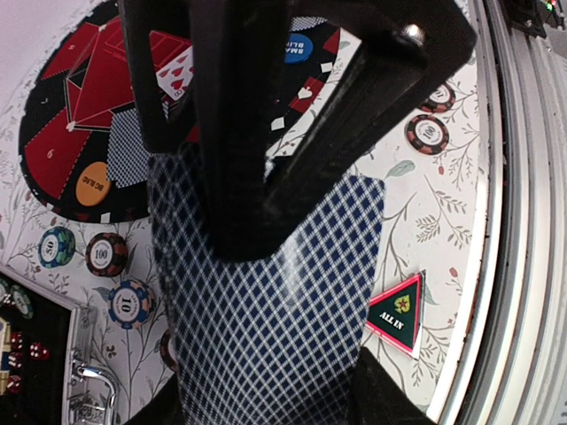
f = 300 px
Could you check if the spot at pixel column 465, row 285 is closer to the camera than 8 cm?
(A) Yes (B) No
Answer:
(B)
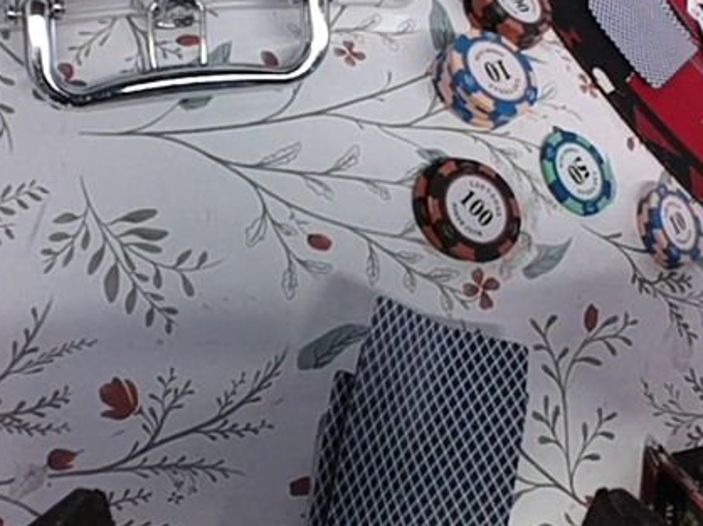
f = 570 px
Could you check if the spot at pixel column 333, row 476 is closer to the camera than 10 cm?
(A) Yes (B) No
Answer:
(B)
